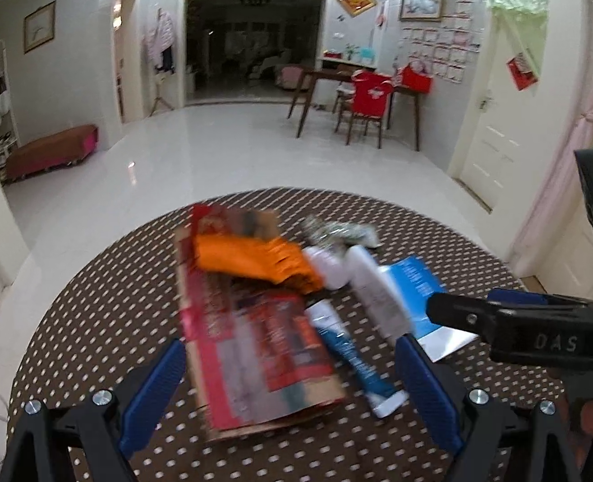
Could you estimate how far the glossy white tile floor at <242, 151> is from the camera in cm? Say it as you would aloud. Two hundred twenty-eight centimetres
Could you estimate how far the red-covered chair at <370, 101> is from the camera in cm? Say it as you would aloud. Two hundred thirty-seven centimetres
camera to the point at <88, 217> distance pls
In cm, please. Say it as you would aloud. One hundred forty-two centimetres
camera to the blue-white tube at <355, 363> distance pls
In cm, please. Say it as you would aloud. Eighteen centimetres
